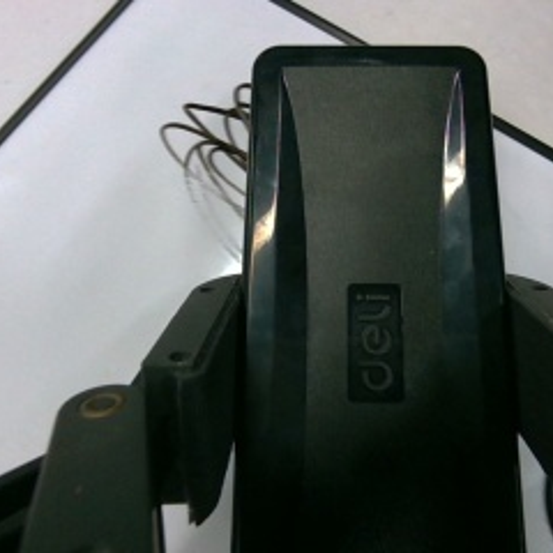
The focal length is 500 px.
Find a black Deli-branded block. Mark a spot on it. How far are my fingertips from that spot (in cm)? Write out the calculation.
Where the fingertips would meet: pixel (369, 310), depth ≈ 11.4 cm
Black Deli-branded block: pixel (376, 436), depth ≈ 7.8 cm
Forward = object depth - fingertip depth = 7.8 - 11.4 = -3.6 cm
Right of the fingertips ≈ -0.2 cm
Down from the fingertips ≈ 1.7 cm
Straight-line distance = √(forward² + right² + down²) = √((-3.6)² + (-0.2)² + 1.7²) = 4.0 cm
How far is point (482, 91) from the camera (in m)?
0.090
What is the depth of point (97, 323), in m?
0.121
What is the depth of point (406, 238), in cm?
8.4
